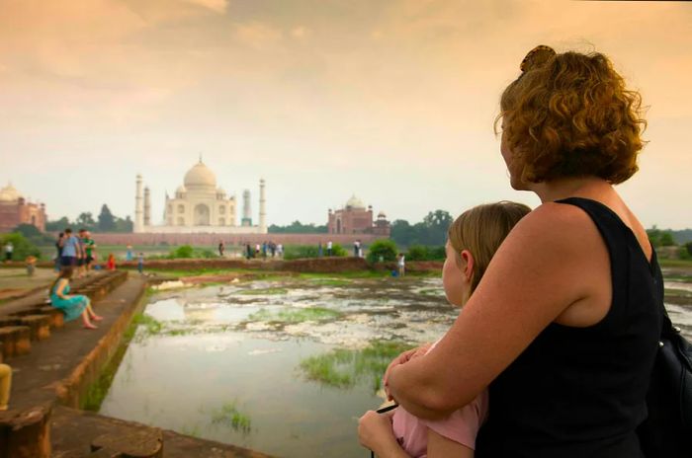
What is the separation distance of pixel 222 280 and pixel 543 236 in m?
13.9

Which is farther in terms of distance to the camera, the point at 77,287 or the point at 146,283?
the point at 146,283

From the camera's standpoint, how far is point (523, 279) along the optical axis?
0.67 meters

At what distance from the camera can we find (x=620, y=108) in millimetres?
744

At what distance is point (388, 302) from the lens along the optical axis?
9320 millimetres

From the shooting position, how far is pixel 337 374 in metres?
4.11

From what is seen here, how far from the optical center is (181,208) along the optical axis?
52094 millimetres

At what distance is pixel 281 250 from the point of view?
1081 inches

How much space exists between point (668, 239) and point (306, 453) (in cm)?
2260

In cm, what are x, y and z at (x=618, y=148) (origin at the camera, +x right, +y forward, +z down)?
(39, 74, -12)

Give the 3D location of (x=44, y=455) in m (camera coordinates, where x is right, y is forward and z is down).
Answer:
(-0.93, 1.59, 0.70)

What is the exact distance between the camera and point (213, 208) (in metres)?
52.7

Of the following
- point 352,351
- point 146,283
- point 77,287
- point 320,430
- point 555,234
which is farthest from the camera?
point 146,283

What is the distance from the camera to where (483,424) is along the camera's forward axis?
814mm

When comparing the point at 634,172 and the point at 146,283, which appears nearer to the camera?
the point at 634,172

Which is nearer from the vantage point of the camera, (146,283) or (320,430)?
(320,430)

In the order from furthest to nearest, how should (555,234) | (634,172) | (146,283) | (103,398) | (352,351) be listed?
(146,283)
(352,351)
(103,398)
(634,172)
(555,234)

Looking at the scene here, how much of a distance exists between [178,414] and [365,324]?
12.5ft

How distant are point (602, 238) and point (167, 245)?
46.8 m

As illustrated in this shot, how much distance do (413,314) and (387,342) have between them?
232cm

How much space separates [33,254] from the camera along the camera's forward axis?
18125 mm

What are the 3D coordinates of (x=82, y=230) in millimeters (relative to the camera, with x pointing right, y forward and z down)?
(-5456, 10672, 31)

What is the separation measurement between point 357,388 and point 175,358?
1897 mm
